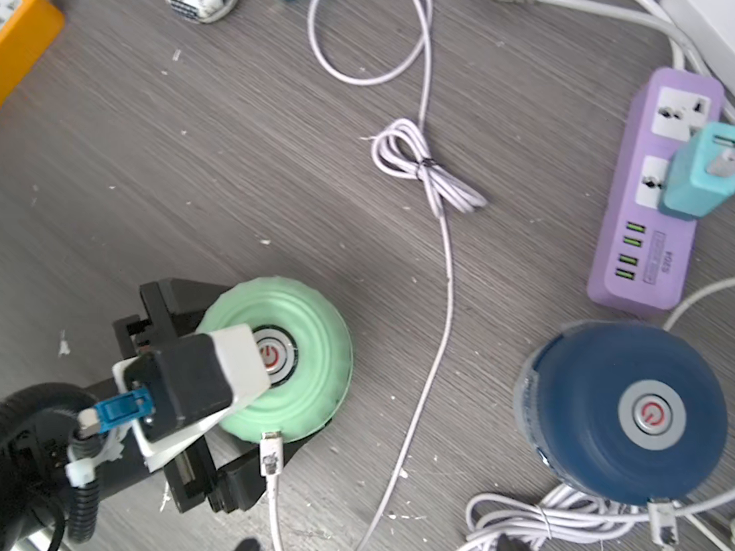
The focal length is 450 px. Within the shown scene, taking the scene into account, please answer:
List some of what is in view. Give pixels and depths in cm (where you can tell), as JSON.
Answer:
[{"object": "purple strip", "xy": [648, 196], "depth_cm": 29.9}, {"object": "green grinder", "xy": [311, 328], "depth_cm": 23.1}, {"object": "white cable plug", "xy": [270, 450]}, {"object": "teal adapter", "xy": [704, 173], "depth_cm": 25.4}]

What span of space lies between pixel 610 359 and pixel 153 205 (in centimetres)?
35.4

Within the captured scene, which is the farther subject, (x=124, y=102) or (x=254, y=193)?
(x=124, y=102)

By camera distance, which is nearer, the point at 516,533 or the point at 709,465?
the point at 709,465

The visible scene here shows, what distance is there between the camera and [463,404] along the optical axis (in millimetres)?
318

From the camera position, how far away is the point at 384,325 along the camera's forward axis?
1.108 ft

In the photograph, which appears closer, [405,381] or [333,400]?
[333,400]

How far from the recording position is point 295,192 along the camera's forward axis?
1.212ft

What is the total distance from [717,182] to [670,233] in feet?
0.152

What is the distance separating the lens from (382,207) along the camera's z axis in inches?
14.06

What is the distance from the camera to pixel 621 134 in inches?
13.48

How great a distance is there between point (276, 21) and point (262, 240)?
18.1cm

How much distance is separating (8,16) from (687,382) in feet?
1.785

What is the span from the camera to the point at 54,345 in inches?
14.64

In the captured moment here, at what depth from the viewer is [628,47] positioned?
13.93 inches

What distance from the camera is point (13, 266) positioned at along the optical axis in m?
0.391

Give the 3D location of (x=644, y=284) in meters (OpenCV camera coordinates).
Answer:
(0.183, 0.006, 0.288)

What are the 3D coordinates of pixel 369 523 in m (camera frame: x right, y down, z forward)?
(0.002, 0.165, 0.311)
